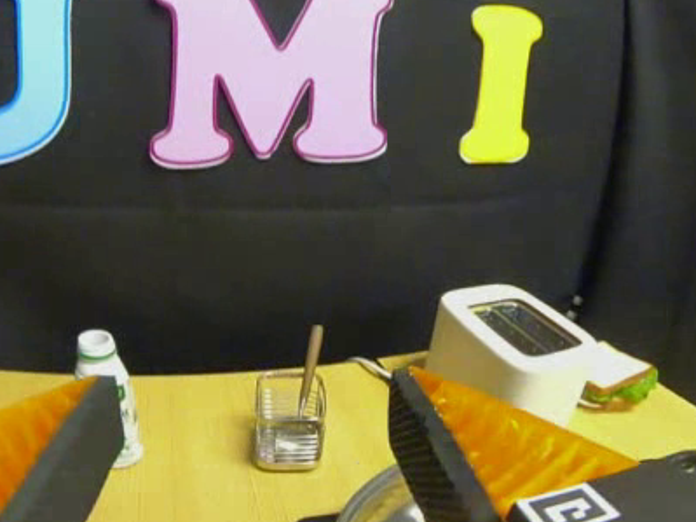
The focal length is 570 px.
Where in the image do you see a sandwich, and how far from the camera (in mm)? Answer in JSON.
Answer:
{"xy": [618, 386], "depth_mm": 663}

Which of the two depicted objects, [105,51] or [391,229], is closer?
[105,51]

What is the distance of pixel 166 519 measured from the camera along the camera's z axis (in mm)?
505

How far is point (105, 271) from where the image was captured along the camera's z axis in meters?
0.746

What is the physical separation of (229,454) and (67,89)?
558 mm

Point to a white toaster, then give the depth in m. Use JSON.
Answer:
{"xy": [510, 343], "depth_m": 0.608}

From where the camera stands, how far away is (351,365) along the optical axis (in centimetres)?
82.7

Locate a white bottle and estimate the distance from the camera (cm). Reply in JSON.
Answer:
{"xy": [103, 364], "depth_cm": 50.7}

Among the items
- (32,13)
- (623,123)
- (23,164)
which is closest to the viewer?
(32,13)

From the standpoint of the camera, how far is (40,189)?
2.158 ft

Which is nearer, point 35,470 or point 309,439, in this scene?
point 35,470

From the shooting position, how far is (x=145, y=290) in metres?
0.785

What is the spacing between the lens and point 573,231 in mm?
1142

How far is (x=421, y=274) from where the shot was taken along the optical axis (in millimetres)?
983

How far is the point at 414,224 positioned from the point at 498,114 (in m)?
0.260

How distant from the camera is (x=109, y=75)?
63.5cm

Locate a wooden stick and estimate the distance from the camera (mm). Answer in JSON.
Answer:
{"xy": [311, 358], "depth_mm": 634}

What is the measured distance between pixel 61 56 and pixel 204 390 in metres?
0.544

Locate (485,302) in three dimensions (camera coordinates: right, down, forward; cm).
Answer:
(17.1, 6.4, 68.4)

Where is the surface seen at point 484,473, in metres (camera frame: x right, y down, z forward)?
(0.029, 0.052, 0.108)

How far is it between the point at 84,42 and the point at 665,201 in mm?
1082
